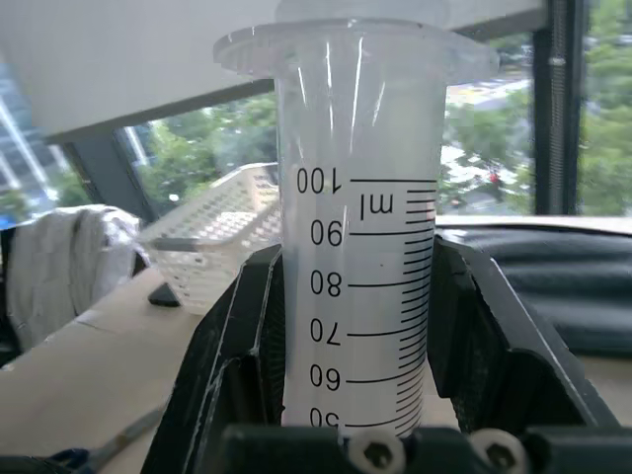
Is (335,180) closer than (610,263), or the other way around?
(335,180)

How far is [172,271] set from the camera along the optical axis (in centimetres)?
48.2

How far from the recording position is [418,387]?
9.4cm

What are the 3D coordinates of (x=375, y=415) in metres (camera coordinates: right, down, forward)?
(0.014, 0.039, 0.086)

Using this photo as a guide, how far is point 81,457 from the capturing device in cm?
35.4

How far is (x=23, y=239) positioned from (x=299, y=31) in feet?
3.48

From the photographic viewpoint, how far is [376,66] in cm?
7.2

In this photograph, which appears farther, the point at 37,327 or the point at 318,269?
the point at 37,327

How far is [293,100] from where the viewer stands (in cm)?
7.7

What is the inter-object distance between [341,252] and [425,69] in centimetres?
3.9

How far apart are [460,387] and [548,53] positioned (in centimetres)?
77.8

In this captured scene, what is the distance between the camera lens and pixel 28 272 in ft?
2.85

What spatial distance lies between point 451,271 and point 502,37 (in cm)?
68.9

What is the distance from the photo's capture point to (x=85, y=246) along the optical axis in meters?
0.90

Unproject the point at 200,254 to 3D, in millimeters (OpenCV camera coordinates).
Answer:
(-125, 16, 439)

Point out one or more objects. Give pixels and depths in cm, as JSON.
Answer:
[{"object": "barrel", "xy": [359, 297], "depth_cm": 7.9}]

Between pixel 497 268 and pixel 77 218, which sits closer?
pixel 497 268

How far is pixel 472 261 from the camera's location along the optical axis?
0.08 metres
